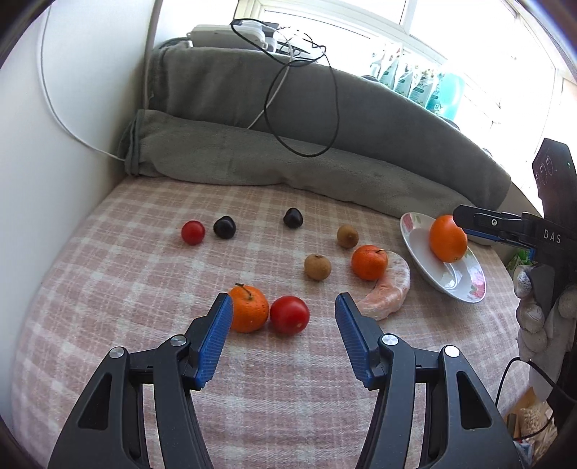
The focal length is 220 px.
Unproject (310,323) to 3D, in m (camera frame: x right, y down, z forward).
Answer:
(0.023, 0.073, 0.184)

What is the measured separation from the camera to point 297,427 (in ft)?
0.37

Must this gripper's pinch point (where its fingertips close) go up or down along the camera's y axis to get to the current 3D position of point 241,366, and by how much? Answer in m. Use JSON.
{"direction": "down", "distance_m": 0.057}

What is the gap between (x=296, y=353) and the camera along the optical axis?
15.7 cm

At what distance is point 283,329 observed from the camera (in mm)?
160

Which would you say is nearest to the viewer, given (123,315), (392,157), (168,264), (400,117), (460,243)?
(123,315)

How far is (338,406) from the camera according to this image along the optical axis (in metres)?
0.13

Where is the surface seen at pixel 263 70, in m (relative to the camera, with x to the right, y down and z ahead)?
(-0.030, -0.245, 0.251)

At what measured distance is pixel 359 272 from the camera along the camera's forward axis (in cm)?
22.8

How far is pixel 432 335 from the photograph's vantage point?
0.626 ft

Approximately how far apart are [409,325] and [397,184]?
23.6cm

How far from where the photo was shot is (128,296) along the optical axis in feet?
0.50

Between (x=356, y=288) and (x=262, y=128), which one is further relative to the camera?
(x=262, y=128)

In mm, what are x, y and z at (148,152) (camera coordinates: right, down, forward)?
(-193, -125, 254)

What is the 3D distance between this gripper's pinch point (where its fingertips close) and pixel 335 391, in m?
0.09

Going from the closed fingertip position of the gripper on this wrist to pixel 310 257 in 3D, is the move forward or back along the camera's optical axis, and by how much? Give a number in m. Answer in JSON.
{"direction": "forward", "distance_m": 0.086}

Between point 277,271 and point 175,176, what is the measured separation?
0.20 meters

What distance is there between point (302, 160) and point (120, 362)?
0.30 meters

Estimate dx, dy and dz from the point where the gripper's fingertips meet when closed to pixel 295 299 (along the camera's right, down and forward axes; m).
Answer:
(0.009, 0.012, 0.040)

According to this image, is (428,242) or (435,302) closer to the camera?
(435,302)

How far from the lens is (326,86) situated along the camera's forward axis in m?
0.27

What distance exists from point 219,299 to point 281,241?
147mm

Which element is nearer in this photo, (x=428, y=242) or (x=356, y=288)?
(x=356, y=288)

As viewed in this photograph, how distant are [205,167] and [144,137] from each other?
11.0 centimetres

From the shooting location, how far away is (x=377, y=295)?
0.669 ft

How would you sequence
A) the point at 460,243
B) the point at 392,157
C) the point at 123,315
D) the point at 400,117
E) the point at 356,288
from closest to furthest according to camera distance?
the point at 123,315
the point at 356,288
the point at 460,243
the point at 400,117
the point at 392,157

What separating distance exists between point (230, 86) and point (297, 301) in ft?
1.01
